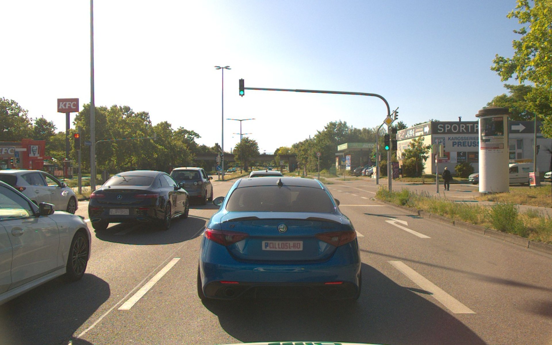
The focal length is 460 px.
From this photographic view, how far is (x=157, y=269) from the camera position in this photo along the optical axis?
7.14 metres

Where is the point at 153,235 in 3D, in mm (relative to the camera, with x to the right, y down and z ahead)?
(-2975, 1464, 10916)

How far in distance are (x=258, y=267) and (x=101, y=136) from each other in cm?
7094

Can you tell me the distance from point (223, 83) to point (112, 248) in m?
54.0

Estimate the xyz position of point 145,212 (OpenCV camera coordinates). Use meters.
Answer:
(-3.11, 0.94, 10.66)

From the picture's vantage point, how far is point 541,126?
16.7 meters

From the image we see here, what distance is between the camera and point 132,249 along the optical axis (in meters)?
8.94

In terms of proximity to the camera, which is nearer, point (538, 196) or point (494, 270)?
point (494, 270)

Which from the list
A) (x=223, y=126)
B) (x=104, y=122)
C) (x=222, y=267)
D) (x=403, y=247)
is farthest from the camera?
(x=104, y=122)

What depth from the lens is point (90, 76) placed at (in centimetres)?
2530

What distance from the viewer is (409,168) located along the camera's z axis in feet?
180

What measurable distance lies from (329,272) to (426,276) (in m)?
2.94

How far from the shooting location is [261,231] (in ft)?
15.3

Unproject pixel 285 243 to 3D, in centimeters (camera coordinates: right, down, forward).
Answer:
(5, 70, 466)

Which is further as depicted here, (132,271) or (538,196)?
(538,196)

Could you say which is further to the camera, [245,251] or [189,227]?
[189,227]

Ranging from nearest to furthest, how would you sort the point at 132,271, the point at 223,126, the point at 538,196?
the point at 132,271 → the point at 538,196 → the point at 223,126

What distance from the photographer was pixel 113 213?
34.8ft

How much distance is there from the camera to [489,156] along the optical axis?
2255 cm

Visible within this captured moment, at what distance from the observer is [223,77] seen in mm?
61417

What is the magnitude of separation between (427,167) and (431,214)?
42962 mm

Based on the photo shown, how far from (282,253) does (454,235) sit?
8.15 m

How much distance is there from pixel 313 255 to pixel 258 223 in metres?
0.64
